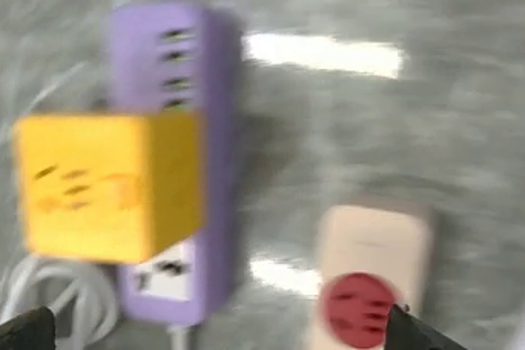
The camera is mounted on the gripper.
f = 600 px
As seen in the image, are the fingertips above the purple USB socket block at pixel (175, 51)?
No.
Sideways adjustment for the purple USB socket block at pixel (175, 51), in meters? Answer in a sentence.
The left/right displacement of the purple USB socket block at pixel (175, 51) relative to the tool tip is 0.025 meters to the left.
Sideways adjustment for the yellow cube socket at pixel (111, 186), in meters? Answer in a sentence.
The left/right displacement of the yellow cube socket at pixel (111, 186) relative to the tool tip is 0.045 meters to the left.
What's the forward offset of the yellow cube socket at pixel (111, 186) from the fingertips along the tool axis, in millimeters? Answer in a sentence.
For the fingertips to be even with the yellow cube socket at pixel (111, 186), the arm must advance 89 millimeters.
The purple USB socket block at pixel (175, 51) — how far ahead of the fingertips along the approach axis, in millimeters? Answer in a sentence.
The forward offset of the purple USB socket block at pixel (175, 51) from the gripper's fingertips along the gripper's axis is 167 millimeters.
